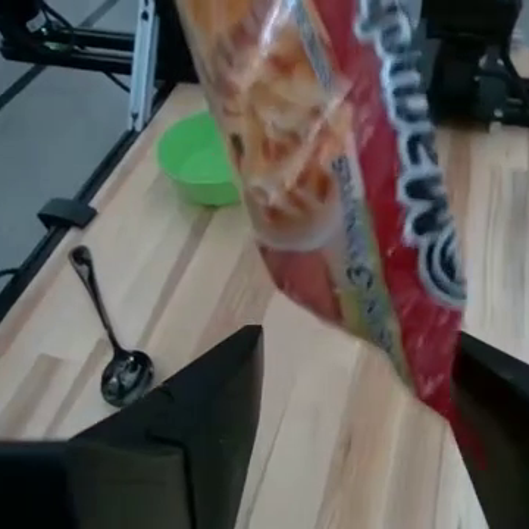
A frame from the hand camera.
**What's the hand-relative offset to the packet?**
Left: 1.1 centimeters, up: 6.0 centimeters, back: 1.6 centimeters

